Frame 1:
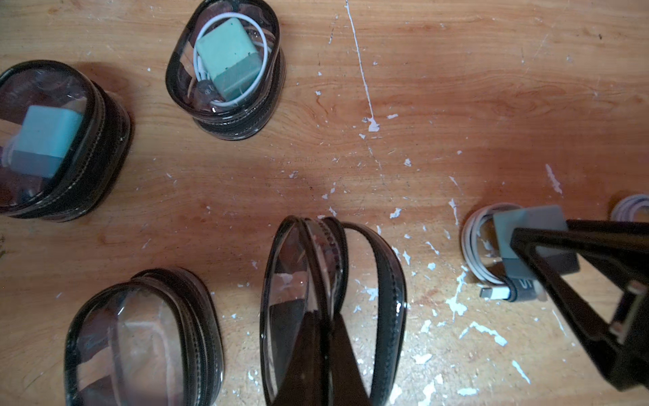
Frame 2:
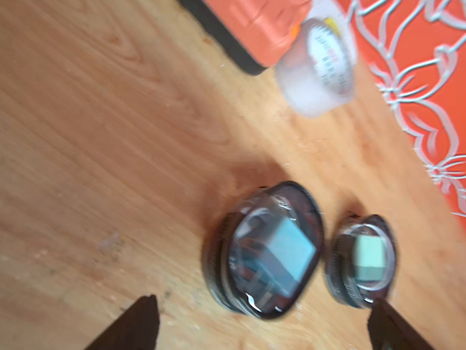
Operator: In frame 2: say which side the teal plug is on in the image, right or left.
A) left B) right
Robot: B
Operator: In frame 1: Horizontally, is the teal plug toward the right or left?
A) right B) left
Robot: B
